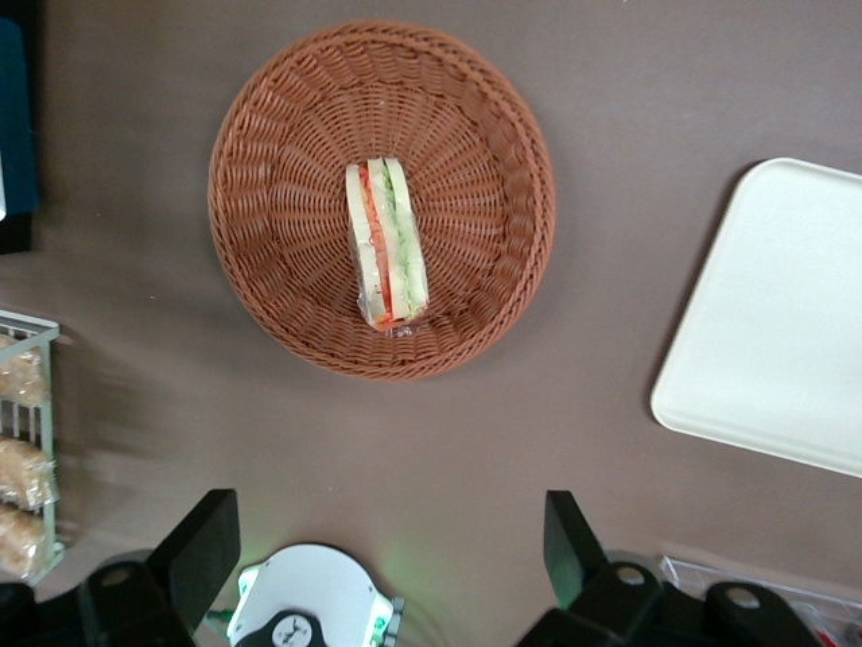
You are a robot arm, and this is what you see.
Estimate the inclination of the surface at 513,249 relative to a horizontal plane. 63 degrees
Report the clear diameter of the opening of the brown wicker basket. 0.275m
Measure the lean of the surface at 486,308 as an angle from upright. 28 degrees
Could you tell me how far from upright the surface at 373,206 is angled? 46 degrees
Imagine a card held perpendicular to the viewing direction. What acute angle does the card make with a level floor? 18 degrees
